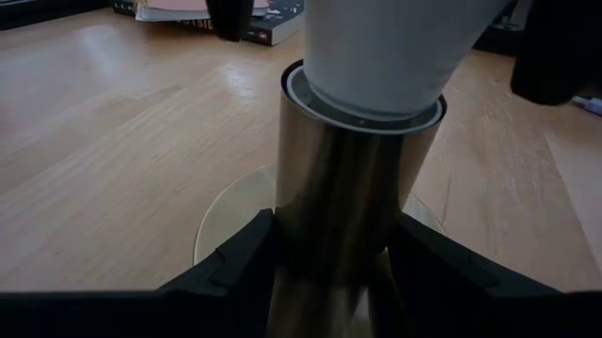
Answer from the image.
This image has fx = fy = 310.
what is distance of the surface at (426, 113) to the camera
2.8 in
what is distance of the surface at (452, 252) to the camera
2.9 in
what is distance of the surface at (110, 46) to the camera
11.1 in
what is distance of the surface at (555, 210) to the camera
6.1 in
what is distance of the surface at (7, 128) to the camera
7.1 in
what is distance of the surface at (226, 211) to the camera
5.3 in
